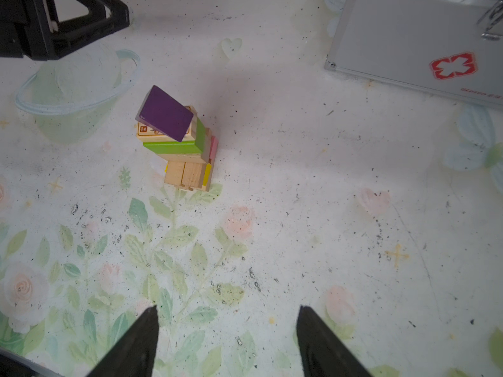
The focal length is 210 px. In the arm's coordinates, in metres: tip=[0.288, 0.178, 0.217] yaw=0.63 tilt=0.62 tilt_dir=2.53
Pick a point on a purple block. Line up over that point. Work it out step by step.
Purple block: pixel (166, 113)
Where the gripper would land: (260, 254)
Gap right in the image ≈ -0.070 m
Gap up in the image ≈ 0.133 m
Image right, in the arm's axes = (cos(yaw), sin(yaw)) = (cos(0.63), sin(0.63)) = (0.808, 0.589)
Image up, in the arm's axes = (-sin(yaw), cos(yaw)) = (-0.589, 0.808)
Move = gap right × image right + gap up × image up = -0.070 × (0.808, 0.589) + 0.133 × (-0.589, 0.808) = (-0.135, 0.066) m
Target = tip + move = (0.288, 0.178) + (-0.135, 0.066) = (0.153, 0.244) m
Length of the move = √((-0.135)² + 0.066²) = 0.150 m
Lined up before the move (within 0.02 m)? 0.150 ≥ 0.02, so no
